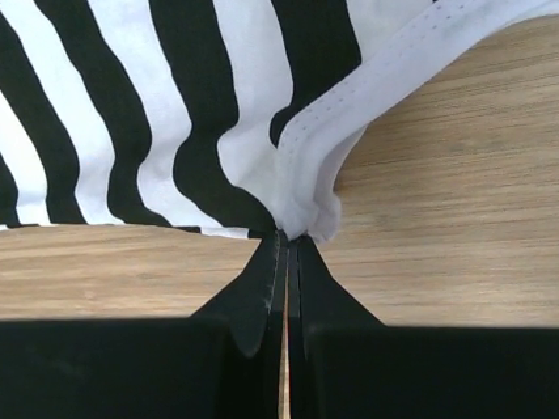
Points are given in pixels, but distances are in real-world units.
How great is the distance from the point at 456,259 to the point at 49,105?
145 millimetres

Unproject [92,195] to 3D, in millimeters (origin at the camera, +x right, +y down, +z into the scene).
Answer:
(-68, -5, 189)

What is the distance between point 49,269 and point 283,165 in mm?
138

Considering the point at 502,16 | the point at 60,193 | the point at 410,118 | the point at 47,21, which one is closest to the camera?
the point at 502,16

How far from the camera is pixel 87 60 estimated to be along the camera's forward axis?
0.16 m

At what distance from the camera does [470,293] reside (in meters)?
0.16

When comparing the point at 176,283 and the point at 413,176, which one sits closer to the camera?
the point at 413,176

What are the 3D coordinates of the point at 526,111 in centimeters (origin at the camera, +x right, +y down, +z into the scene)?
(6.3, -2.5, 12.7)

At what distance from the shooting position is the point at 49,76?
172 millimetres

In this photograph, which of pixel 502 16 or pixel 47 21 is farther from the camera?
pixel 47 21

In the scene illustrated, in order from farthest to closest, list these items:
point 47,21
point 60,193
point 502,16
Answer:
1. point 60,193
2. point 47,21
3. point 502,16

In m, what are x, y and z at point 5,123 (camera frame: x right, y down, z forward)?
(-0.101, -0.032, 0.191)

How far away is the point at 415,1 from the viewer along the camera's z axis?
0.12m

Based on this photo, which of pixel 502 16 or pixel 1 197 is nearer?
pixel 502 16

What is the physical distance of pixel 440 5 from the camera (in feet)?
0.39

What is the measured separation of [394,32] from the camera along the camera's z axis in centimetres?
12.5

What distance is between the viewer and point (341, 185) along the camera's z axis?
6.13 inches

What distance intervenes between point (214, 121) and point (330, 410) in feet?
0.43

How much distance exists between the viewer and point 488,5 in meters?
0.11

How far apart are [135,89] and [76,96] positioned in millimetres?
25

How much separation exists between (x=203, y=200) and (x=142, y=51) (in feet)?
0.16

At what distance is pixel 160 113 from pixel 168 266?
0.212 ft

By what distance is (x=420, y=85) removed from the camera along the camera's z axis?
5.20 inches
